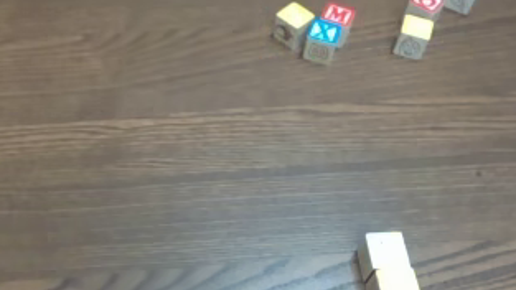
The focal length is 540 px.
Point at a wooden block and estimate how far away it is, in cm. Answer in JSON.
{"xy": [295, 17], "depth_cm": 55.2}
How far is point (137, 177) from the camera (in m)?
0.48
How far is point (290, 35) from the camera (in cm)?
55.8
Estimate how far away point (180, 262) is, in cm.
44.1
